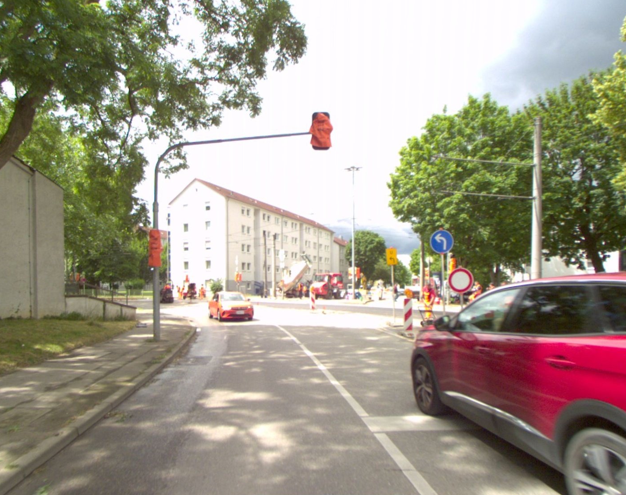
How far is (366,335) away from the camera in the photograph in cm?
1445

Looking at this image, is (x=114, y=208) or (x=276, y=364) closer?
(x=276, y=364)

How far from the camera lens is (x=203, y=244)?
56.9 m

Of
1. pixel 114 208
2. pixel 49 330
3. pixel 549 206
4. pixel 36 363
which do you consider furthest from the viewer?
pixel 549 206

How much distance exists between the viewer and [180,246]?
58.5 metres

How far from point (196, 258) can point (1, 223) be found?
4729 centimetres

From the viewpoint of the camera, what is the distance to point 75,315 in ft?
42.8

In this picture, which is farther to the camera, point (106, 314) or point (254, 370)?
point (106, 314)

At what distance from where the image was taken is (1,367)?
648 cm

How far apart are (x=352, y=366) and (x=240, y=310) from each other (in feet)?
35.6

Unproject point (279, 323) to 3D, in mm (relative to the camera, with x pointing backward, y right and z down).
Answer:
(-19490, -1795, 3716)

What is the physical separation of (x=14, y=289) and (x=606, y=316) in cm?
1359

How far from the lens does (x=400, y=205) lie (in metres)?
31.6

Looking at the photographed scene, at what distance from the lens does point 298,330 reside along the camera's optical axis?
1641 centimetres

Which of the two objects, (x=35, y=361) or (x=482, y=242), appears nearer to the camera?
(x=35, y=361)

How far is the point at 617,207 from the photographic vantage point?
2949 cm

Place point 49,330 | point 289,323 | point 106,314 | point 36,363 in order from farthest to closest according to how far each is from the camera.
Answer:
point 289,323
point 106,314
point 49,330
point 36,363

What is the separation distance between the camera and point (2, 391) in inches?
221

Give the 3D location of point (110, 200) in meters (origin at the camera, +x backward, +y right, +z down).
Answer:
(-13.22, -6.95, -1.59)

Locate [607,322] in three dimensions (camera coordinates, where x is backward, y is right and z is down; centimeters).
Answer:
(-272, 177, 48)

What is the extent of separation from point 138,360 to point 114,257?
197ft

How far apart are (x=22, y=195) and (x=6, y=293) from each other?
3012 millimetres

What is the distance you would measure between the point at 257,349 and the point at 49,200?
836 cm
